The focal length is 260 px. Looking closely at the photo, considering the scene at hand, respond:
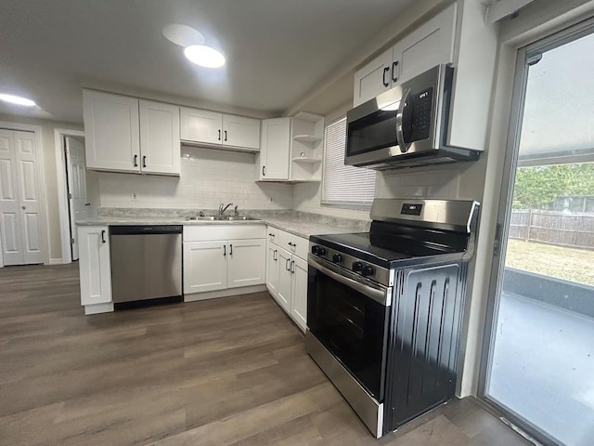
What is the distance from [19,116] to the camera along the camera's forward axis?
3809 mm

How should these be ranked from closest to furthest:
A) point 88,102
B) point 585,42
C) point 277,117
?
point 585,42
point 88,102
point 277,117

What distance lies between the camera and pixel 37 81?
259 centimetres

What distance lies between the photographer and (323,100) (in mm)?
2729

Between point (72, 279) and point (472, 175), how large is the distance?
15.5 feet

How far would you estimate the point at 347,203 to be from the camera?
2.75 m

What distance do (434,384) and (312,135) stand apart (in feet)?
9.29

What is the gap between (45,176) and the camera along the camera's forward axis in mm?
4043

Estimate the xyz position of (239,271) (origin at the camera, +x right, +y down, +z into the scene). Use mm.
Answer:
(-684, 584, 3092)

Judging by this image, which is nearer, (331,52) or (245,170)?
(331,52)

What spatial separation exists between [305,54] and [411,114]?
3.70 ft

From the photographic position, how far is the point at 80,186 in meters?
4.59

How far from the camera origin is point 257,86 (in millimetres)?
2656

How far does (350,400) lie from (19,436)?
1.69 meters

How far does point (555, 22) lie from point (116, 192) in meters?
3.93

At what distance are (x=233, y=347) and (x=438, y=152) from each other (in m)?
1.99

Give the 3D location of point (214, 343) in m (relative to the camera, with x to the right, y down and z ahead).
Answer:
(-0.68, 0.99, 2.12)

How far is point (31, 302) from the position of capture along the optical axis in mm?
2789

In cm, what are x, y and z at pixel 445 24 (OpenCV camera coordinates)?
(75, -100, 130)

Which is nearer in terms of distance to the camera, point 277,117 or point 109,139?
point 109,139

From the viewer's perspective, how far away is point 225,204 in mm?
3602

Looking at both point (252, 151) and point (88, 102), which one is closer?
point (88, 102)

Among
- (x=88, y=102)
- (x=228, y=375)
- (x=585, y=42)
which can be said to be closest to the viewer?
(x=585, y=42)
